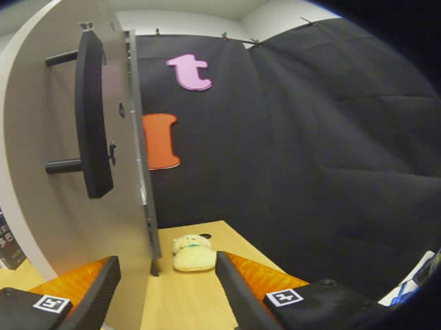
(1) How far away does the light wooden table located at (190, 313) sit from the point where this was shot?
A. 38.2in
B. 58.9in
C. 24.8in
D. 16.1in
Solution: D
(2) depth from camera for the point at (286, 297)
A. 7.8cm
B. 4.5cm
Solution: A
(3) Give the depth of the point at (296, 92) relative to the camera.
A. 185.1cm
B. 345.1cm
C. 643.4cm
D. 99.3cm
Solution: D
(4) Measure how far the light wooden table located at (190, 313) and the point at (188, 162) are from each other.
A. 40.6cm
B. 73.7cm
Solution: B
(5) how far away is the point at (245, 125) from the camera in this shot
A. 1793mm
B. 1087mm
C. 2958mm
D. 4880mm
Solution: B
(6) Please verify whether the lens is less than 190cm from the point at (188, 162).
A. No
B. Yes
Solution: B
